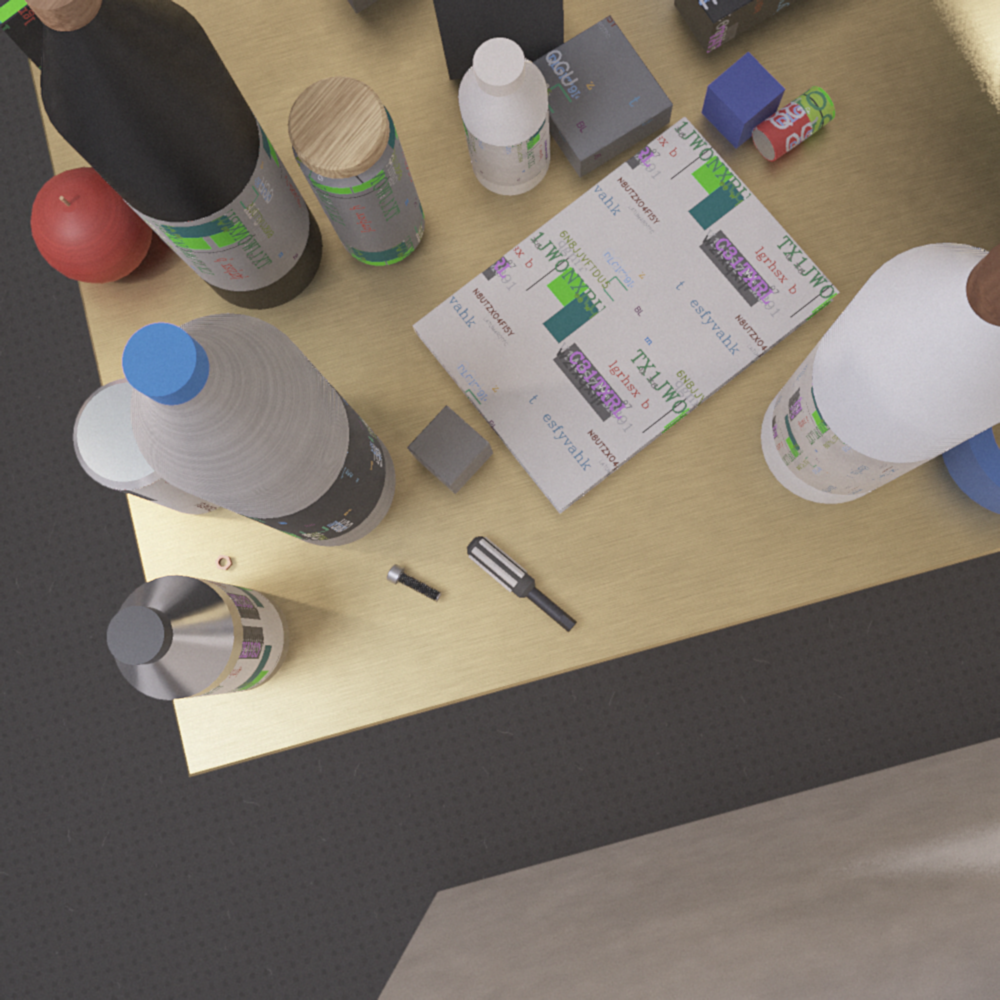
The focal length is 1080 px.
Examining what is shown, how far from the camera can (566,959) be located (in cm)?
101.8

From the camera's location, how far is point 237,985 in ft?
5.050

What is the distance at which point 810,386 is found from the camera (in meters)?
0.572

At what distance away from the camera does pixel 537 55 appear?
752 mm

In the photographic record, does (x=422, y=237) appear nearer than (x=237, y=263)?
No

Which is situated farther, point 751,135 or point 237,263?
point 751,135

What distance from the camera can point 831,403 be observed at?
1.777 feet

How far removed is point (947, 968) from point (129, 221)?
0.745 meters

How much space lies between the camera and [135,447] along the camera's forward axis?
62.0 centimetres

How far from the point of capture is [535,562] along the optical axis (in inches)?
28.28

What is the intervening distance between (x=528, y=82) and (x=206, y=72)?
0.210 metres

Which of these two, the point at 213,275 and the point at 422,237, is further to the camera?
the point at 422,237

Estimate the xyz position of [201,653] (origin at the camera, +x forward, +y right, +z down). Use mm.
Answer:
(586, -161, 83)

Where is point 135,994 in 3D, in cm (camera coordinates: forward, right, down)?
(154.7, -52.0, 70.6)

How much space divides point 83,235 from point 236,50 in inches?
7.57

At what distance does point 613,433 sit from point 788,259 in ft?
0.541

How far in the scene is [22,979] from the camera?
156.0cm
